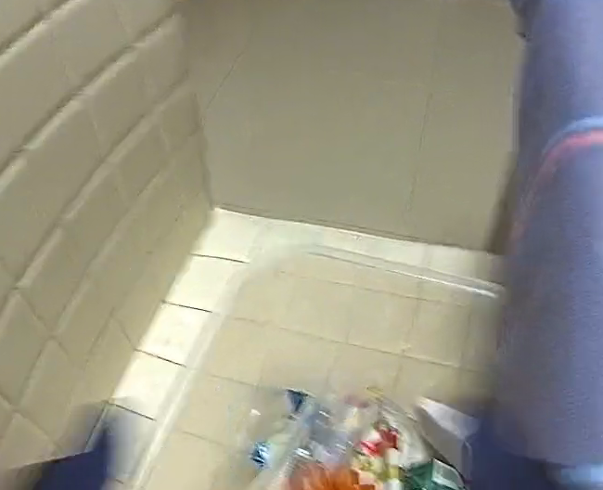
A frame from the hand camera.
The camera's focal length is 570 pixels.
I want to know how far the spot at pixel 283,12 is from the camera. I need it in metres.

1.895

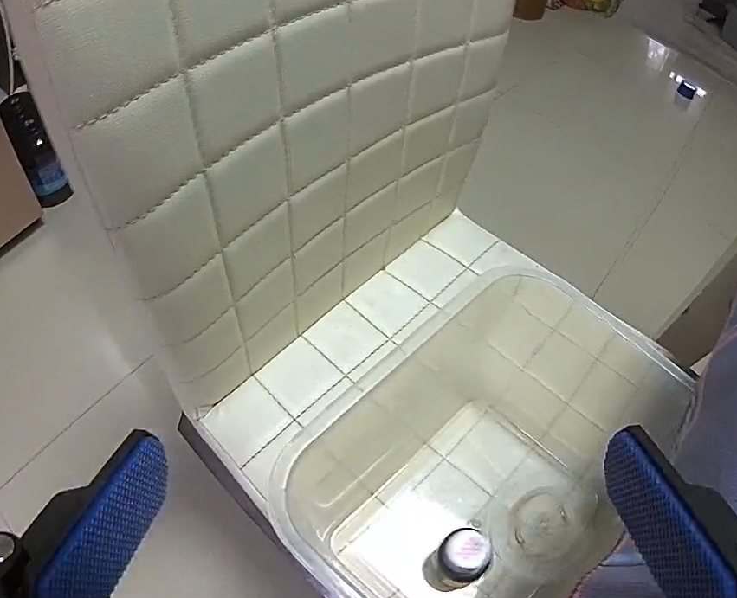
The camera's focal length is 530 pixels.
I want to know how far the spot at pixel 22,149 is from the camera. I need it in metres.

1.135

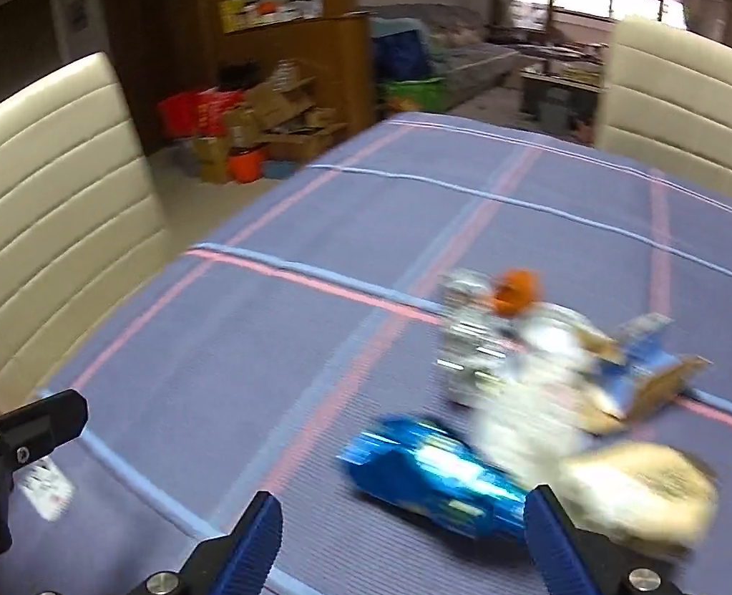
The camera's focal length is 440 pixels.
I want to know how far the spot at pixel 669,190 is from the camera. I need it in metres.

0.396

